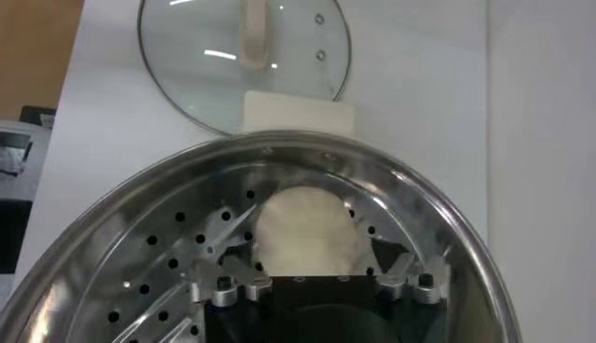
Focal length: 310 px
<question>camera to the spot at pixel [45, 181] distance pls
Tell me briefly.</question>
<answer>Around 34.7 centimetres.</answer>
<question>Distance of the spot at pixel [198, 100] from the lens? Tell me briefly.</question>
<answer>Estimated at 39.4 centimetres.</answer>
<question>Work out whether the spot at pixel [479, 20] or the spot at pixel [504, 308] is the more distant one. Tell me briefly.</question>
<answer>It would be the spot at pixel [479, 20].</answer>
<question>What's the as-the-crow-flies distance from the spot at pixel [450, 19] to the spot at pixel [507, 308]? Tell me briefly.</question>
<answer>Estimated: 45.7 centimetres.</answer>
<question>Is the spot at pixel [507, 308] nearer to the camera than the spot at pixel [571, 183], or the other way round? Tell me briefly.</question>
<answer>The nearer one is the spot at pixel [507, 308].</answer>
<question>So is the spot at pixel [450, 19] further from the camera than 30 centimetres, would you say?</question>
<answer>Yes.</answer>
<question>How much distance lies between the spot at pixel [45, 181] and the spot at pixel [504, 308], point to point? Tell me briefly.</question>
<answer>Approximately 47.2 centimetres.</answer>
